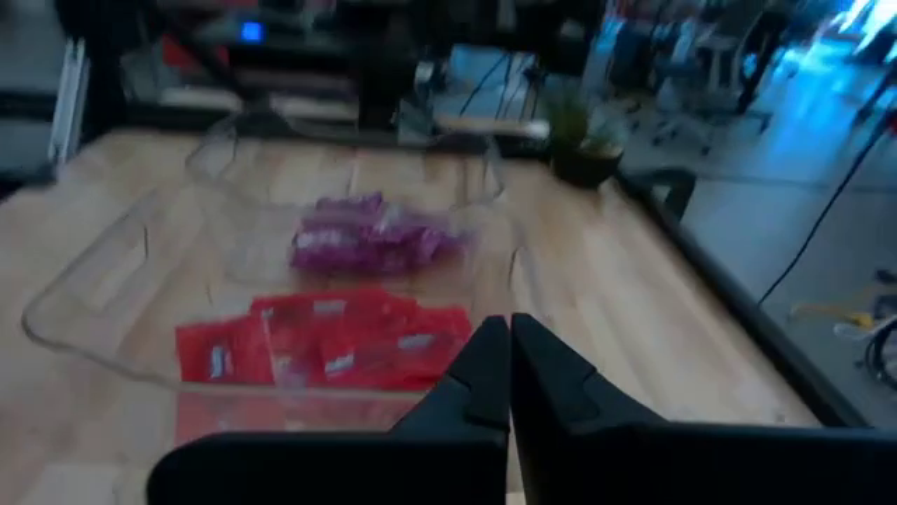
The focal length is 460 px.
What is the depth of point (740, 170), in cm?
338.0
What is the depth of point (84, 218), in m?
0.444
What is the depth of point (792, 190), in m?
3.206
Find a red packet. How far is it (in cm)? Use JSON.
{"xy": [222, 345], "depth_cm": 31.9}
